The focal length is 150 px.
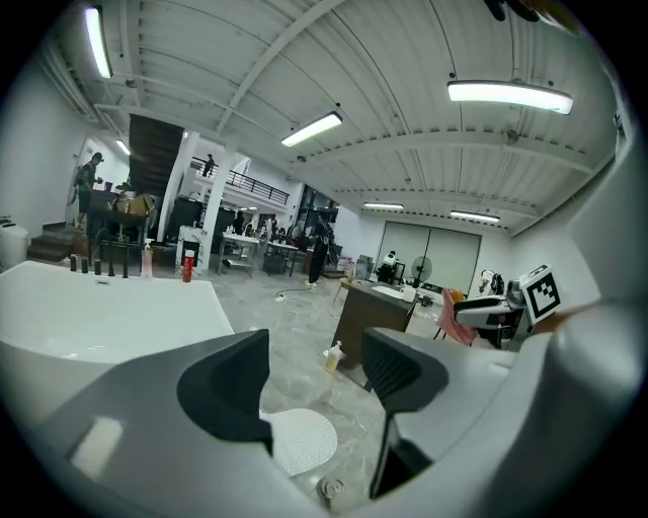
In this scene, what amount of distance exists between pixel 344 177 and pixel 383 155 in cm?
147.7

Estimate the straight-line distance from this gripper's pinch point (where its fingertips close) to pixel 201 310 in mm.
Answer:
810

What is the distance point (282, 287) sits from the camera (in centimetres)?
297.1

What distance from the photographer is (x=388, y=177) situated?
3.140m

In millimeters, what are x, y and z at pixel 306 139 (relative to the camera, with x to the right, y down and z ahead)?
(-229, -2206, 2469)

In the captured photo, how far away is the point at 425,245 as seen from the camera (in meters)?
4.611

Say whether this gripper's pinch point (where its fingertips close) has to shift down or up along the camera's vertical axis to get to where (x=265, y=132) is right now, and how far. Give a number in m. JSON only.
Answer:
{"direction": "up", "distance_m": 2.442}

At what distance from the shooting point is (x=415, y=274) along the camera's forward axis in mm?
4540

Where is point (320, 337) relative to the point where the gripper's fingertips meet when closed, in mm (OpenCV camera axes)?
(15, 879, 1489)

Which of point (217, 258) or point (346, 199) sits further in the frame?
point (346, 199)

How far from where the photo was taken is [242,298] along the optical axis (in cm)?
202.1

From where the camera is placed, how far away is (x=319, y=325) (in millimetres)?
1871

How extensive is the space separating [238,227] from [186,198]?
6.157 ft

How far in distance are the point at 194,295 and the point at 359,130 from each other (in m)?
2.832

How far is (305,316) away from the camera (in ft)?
6.665

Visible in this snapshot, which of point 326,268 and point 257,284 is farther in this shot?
point 326,268

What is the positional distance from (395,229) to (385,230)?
370 mm

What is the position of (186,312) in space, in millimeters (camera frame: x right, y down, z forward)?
(-619, 269, 560)

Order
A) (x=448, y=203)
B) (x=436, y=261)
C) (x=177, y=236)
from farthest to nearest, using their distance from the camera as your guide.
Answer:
1. (x=436, y=261)
2. (x=448, y=203)
3. (x=177, y=236)

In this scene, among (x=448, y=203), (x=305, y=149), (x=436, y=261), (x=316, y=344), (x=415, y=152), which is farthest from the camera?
(x=436, y=261)

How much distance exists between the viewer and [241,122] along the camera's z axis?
82.78 inches

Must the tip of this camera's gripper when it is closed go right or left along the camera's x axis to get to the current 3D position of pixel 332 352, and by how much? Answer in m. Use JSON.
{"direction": "right", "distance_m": 0.106}

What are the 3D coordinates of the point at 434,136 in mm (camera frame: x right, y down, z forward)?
(1571, -1614, 1433)

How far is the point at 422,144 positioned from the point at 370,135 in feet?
2.699

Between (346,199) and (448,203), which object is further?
(346,199)

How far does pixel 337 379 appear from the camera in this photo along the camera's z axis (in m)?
1.022

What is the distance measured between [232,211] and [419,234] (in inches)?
224.58
